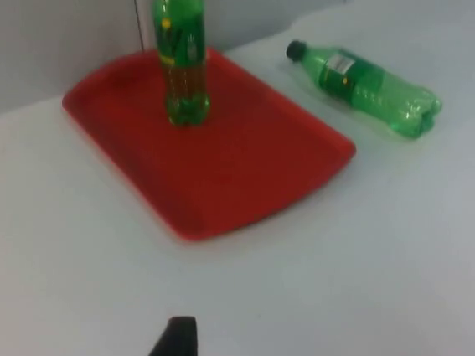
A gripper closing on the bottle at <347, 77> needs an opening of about 57 millimetres.
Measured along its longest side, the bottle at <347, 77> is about 235 millimetres.
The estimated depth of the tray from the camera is 618 millimetres.
